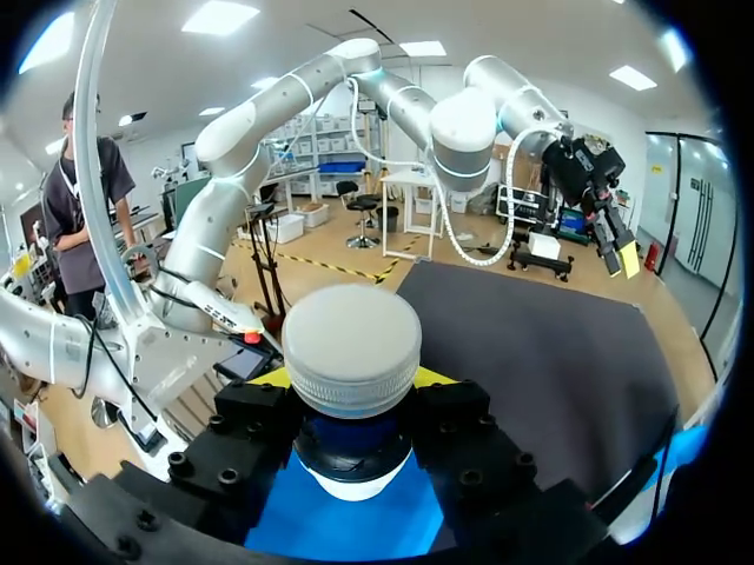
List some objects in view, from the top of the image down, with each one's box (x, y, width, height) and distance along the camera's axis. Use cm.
- metal shelving unit: [266, 114, 115, 81]; 393.0 cm
- white storage box: [336, 117, 15, 14]; 366.7 cm
- white storage box: [317, 139, 14, 14]; 402.1 cm
- white table: [381, 170, 62, 90]; 197.5 cm
- white storage box: [319, 180, 18, 15]; 423.1 cm
- black stool: [336, 181, 43, 67]; 246.1 cm
- white storage box: [450, 194, 17, 20]; 353.9 cm
- white storage box: [415, 198, 17, 17]; 310.4 cm
- white storage box: [296, 204, 33, 24]; 294.5 cm
- white storage box: [265, 213, 39, 31]; 257.0 cm
- white storage box: [529, 232, 32, 28]; 189.0 cm

